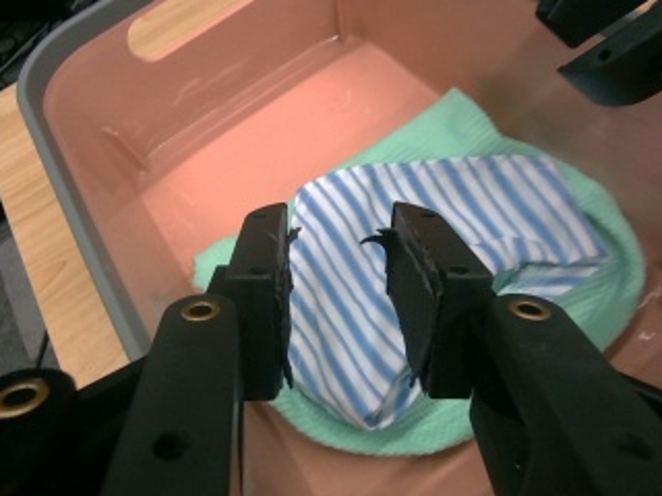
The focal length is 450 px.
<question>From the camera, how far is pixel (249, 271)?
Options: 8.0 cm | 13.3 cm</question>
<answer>8.0 cm</answer>
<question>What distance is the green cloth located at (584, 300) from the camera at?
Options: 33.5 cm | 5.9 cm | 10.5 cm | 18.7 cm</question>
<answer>18.7 cm</answer>
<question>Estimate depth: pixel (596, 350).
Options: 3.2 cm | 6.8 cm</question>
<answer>6.8 cm</answer>
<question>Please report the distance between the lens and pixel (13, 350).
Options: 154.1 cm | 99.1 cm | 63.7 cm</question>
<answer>99.1 cm</answer>
